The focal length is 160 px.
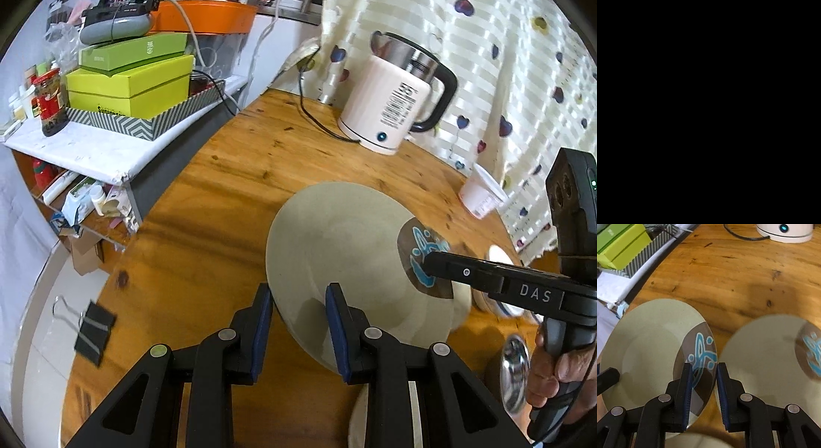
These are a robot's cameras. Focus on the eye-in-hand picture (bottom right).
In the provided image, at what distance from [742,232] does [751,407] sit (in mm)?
380

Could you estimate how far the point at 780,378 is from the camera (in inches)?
6.26

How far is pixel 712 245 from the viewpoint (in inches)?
12.45

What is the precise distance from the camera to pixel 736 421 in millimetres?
66

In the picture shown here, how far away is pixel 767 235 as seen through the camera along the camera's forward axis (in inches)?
10.59

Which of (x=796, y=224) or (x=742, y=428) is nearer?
(x=742, y=428)

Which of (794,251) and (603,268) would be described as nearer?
(794,251)

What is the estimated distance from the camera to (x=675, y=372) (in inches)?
5.47

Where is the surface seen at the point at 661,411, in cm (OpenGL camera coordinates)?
(-2.3, -3.8, -6.9)

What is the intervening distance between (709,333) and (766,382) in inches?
3.59

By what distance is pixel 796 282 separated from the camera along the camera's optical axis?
212 millimetres

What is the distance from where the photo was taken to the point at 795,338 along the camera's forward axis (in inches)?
6.56

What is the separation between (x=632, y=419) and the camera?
0.211ft

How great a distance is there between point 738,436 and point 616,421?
0.144m

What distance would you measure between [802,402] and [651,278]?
0.365m

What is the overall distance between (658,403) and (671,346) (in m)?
0.080

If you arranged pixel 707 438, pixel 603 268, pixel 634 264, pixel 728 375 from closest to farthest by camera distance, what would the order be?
pixel 728 375 → pixel 707 438 → pixel 634 264 → pixel 603 268

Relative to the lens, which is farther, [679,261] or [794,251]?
[679,261]

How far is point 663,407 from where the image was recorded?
71 millimetres

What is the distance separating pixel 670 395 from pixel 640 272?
0.399 metres

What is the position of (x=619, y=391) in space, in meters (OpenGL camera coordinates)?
(-0.100, -0.065, -0.149)

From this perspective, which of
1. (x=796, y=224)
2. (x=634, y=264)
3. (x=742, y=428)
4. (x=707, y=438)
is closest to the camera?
(x=742, y=428)

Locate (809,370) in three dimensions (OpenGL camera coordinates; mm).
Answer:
(115, -41, -149)
